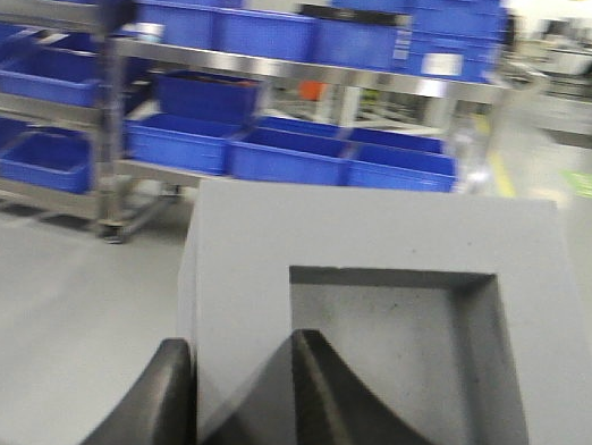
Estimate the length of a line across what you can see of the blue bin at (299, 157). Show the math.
Real size ≈ 46.6 cm
Edge pixels: (231, 153), (345, 160)
Size in pixels = √((345 - 231)² + (160 - 153)²) = 114 px
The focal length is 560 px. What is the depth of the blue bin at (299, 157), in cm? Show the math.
Distance from the camera = focal length · real size / size in pixels = 560 · 46.6 / 114 = 228.9 cm
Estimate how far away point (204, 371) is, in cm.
11.4
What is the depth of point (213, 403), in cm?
11.2
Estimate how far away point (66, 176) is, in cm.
249.8
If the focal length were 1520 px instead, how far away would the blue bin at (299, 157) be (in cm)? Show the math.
Distance from the camera = focal length · real size / size in pixels = 1520 · 46.6 / 114 = 621.3 cm
